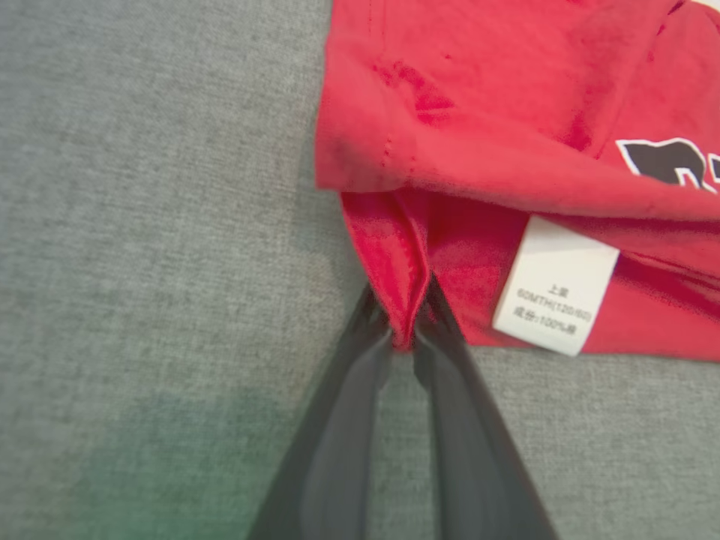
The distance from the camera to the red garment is 13 centimetres.
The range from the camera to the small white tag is 10 centimetres.
